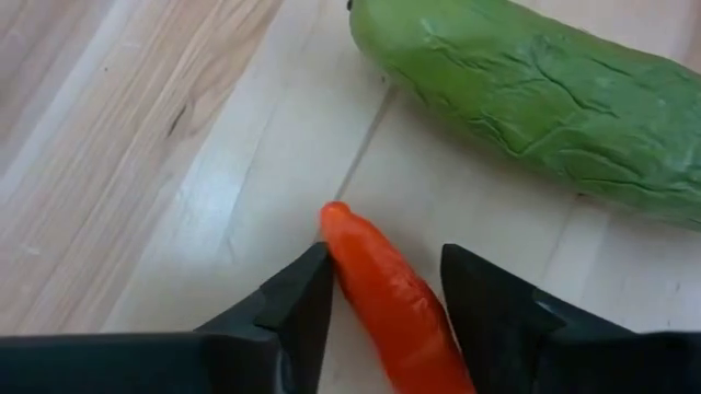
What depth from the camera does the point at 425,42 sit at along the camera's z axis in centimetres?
8.1

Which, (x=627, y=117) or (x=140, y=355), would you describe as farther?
(x=627, y=117)

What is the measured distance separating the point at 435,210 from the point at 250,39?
0.074 metres

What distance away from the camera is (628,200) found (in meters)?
0.093

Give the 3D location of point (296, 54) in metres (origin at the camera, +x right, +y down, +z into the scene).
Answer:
(-0.017, -0.043, 0.104)

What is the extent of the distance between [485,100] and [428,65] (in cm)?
1.6

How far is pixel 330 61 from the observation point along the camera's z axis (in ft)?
0.346

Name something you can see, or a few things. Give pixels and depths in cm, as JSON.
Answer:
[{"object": "small orange carrot", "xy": [389, 301], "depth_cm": 8.7}]

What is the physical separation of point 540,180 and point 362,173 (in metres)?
0.057

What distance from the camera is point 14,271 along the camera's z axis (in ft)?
0.299

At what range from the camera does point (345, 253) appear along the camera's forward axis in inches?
3.56

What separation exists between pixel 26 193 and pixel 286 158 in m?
0.068

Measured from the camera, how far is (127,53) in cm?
9.8

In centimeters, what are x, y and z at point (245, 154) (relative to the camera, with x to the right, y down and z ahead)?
(-3.1, -1.3, 10.1)

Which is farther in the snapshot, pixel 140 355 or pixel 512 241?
pixel 512 241

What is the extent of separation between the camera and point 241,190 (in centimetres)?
10.0

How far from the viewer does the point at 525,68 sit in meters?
0.079

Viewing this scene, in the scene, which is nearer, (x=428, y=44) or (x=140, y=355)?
(x=140, y=355)
